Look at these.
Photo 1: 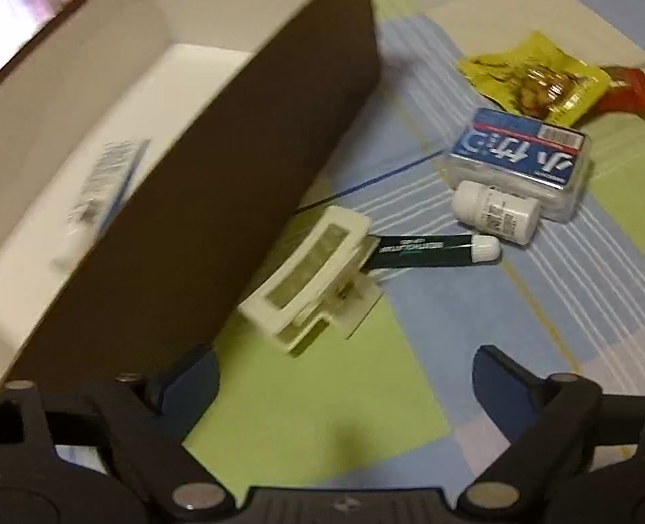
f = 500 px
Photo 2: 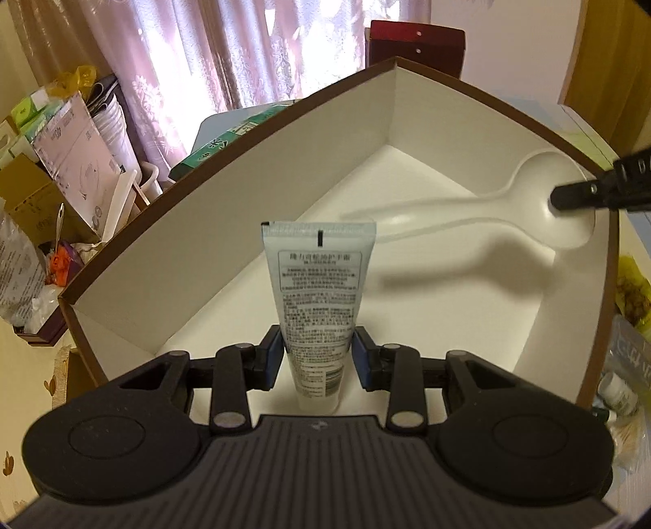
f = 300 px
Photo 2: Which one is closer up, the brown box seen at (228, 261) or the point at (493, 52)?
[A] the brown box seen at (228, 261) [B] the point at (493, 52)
[A] the brown box seen at (228, 261)
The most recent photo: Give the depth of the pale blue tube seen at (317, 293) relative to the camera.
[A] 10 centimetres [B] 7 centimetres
[A] 10 centimetres
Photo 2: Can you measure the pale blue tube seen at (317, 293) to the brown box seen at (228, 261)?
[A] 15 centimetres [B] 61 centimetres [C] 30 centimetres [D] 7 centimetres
[A] 15 centimetres
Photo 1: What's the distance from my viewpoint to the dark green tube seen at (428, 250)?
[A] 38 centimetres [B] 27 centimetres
[B] 27 centimetres
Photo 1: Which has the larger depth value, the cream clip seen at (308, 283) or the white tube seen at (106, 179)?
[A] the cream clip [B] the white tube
[B] the white tube
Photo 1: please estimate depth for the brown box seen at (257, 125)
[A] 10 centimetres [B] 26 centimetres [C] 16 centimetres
[B] 26 centimetres
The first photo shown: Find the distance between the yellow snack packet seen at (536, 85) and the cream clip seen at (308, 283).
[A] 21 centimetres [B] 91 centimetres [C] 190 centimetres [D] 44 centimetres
[A] 21 centimetres
